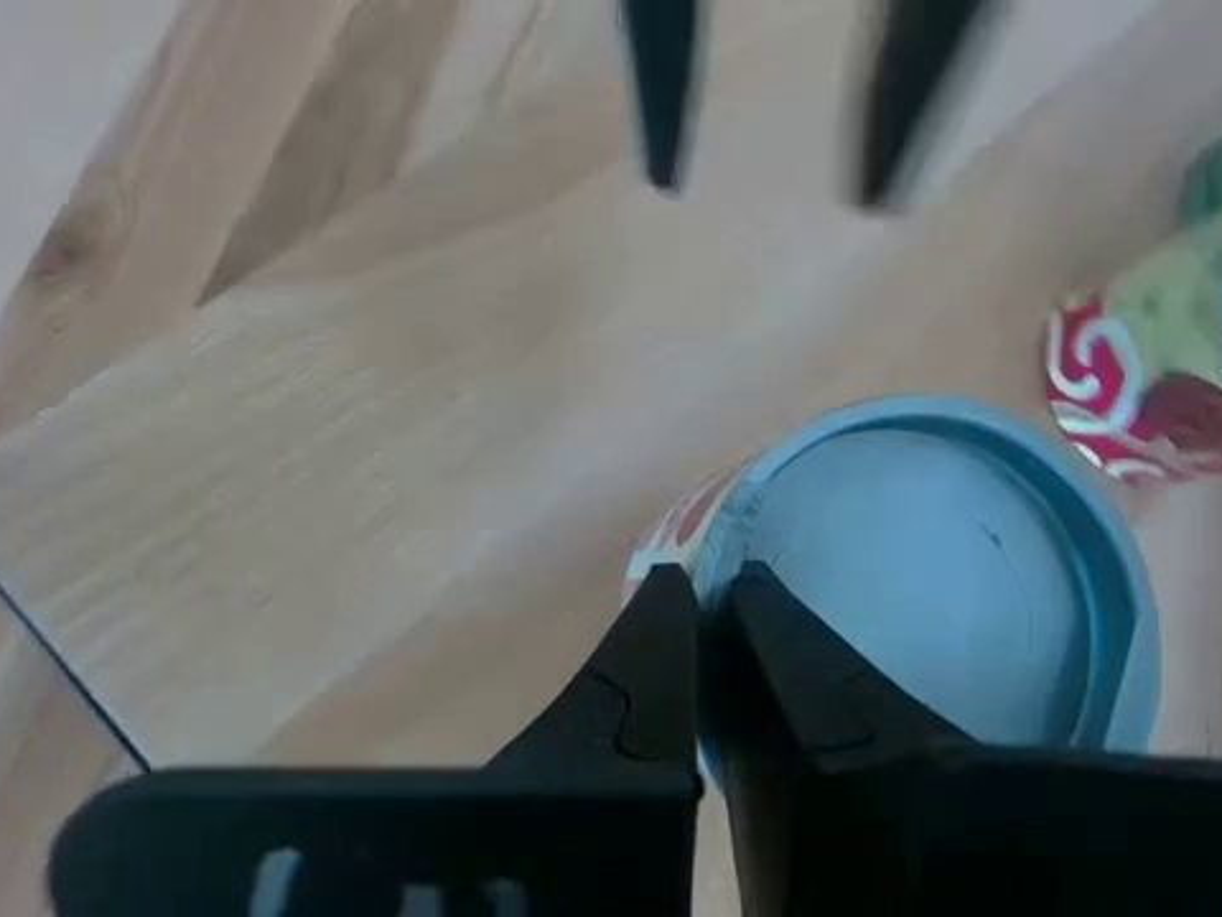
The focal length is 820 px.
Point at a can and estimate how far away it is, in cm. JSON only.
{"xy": [930, 520], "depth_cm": 10.9}
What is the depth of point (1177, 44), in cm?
25.2
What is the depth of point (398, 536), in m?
0.18
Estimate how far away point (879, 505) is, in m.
0.11
